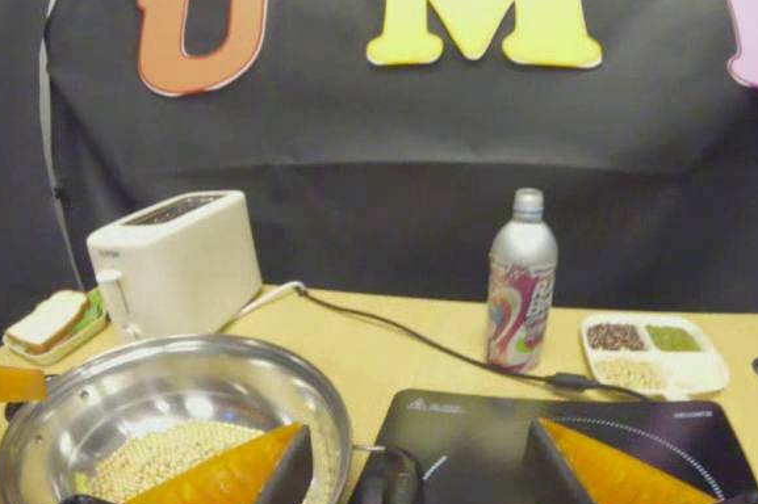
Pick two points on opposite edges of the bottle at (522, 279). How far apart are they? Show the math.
Actual size ≈ 6.4 cm
Edges: (489, 278), (554, 281)
Apparent size = √((554 - 489)² + (281 - 278)²) = 65 px
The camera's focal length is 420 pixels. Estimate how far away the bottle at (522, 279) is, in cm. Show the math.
Distance = focal length × actual size / apparent size = 420 × 6.4 / 65 = 41.4 cm
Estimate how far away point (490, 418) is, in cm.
29.2
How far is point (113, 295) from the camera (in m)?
0.382
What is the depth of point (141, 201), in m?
0.708
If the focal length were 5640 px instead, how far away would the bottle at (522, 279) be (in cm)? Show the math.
Distance = focal length × actual size / apparent size = 5640 × 6.4 / 65 = 555.3 cm
